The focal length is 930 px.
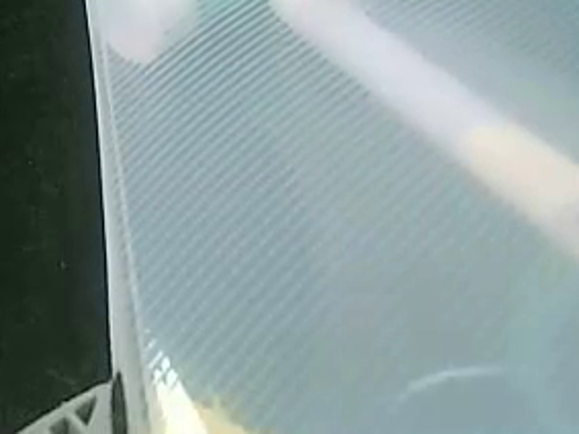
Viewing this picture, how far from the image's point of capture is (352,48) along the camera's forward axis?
228 millimetres

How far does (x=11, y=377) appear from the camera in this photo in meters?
0.22

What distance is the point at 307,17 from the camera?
22.9 cm

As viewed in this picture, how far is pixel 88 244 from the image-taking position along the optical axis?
0.23 metres

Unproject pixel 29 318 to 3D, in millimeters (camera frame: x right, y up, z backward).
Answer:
(-64, -25, -223)

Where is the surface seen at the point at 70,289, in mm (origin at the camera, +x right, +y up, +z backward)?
(-54, -18, -226)

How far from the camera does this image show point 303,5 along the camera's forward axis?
0.755 ft

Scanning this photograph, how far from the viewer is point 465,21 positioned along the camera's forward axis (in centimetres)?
23.5

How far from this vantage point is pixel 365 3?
23.3cm

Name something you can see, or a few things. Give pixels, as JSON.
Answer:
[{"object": "long pale pen", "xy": [551, 193]}]

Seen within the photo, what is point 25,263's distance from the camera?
0.23 metres
